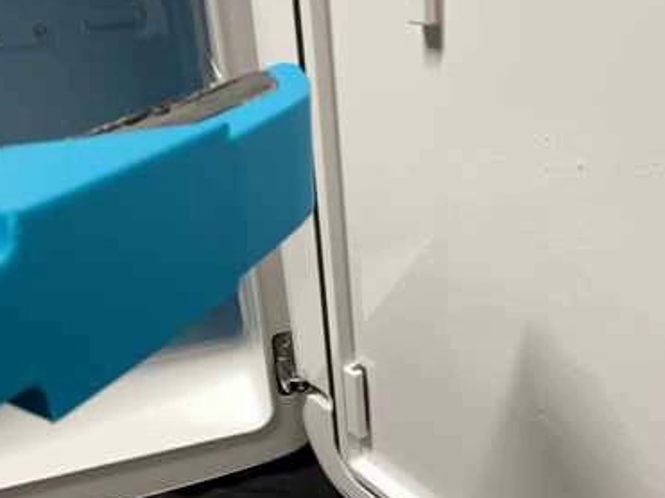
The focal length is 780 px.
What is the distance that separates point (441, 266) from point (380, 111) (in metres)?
0.054

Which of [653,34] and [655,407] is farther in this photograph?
[655,407]

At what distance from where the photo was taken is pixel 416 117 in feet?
0.793

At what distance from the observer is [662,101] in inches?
6.95

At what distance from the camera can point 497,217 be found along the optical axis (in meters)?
0.229

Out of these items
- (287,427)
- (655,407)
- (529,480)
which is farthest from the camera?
(287,427)

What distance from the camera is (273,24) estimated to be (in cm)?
28.1

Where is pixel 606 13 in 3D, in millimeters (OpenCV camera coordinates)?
(63, -54, 180)

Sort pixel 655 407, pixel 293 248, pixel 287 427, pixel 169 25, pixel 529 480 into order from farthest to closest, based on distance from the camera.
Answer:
pixel 169 25, pixel 287 427, pixel 293 248, pixel 529 480, pixel 655 407

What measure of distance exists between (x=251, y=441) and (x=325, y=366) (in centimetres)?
7.3

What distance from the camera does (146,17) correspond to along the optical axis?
47.9 centimetres

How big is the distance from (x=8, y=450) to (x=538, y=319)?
0.273 m

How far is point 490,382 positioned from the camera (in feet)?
0.844

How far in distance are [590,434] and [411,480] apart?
0.106 metres

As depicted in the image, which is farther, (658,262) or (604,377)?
(604,377)

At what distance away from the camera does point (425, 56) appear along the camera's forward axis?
0.230m

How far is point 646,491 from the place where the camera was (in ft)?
0.722

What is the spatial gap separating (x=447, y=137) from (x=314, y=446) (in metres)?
0.188

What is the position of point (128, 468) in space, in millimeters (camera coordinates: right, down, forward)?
(-96, 104, 369)

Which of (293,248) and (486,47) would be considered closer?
(486,47)

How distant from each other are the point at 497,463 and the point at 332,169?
0.118 m

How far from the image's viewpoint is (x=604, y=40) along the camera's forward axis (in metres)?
0.183

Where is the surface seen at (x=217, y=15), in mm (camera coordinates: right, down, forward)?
(-44, -89, 298)
